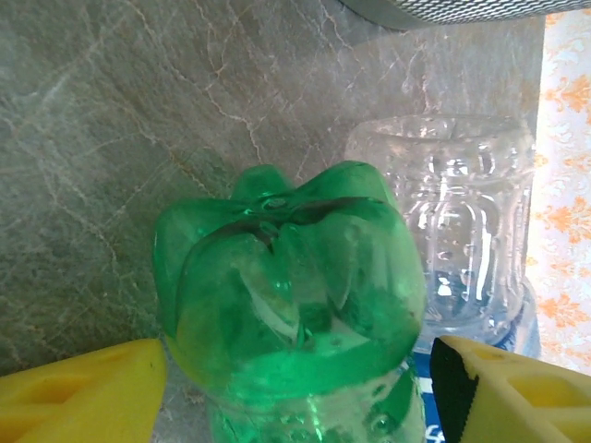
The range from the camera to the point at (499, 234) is 4.2 inches.
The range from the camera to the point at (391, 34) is 6.0 inches.
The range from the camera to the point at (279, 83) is 4.5 inches.
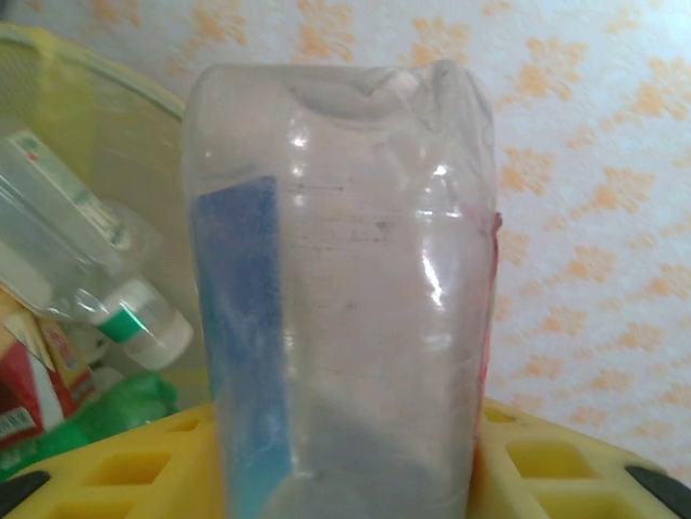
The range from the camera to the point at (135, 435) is 2.9 inches.
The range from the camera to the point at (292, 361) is 2.8 inches.
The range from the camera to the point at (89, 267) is 9.1 inches.
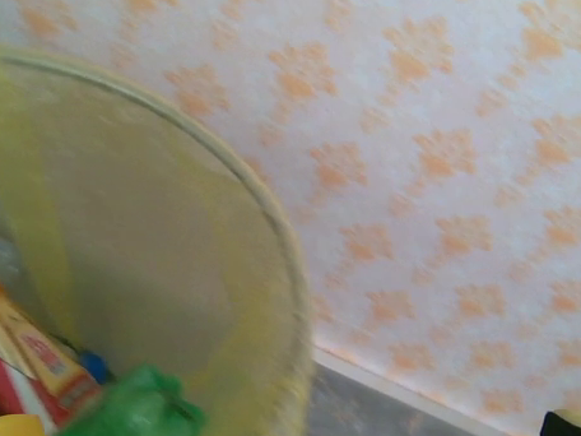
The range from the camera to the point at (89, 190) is 13.1 inches.
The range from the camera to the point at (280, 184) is 19.4 inches.
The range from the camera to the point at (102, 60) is 17.5 inches.
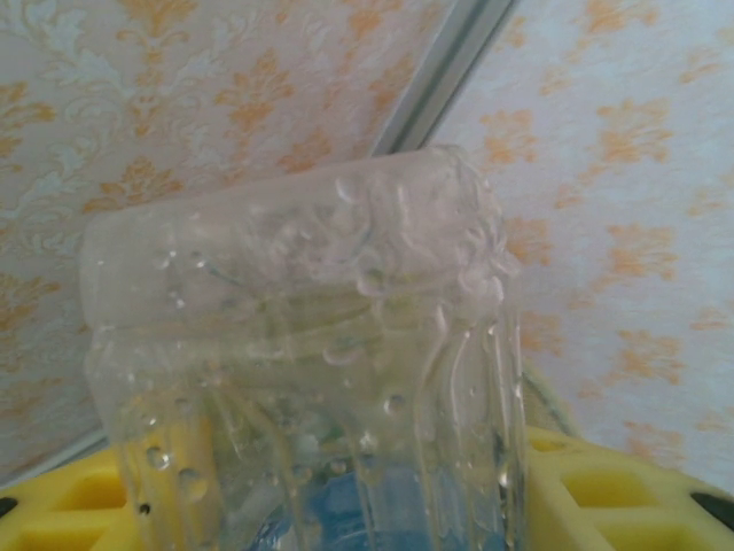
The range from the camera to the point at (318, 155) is 14.6 inches.
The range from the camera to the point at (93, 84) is 7.6 inches.
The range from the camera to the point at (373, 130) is 15.9 inches.
